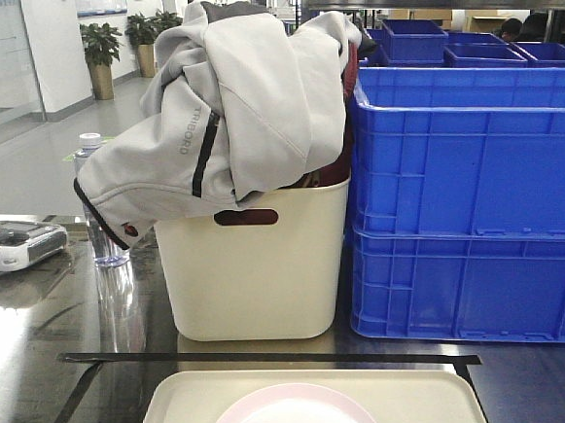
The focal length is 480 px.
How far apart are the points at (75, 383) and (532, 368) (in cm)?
59.0
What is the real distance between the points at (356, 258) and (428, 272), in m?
0.097
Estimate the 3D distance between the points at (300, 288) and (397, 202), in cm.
16.7
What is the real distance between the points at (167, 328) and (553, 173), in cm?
55.6
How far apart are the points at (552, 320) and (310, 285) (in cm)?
33.5
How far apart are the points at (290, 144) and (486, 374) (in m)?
0.394
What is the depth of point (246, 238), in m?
0.589
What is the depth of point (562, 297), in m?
0.633
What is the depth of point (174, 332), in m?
0.689
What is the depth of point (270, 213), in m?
0.583
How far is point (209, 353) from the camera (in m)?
0.664
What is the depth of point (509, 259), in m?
0.622
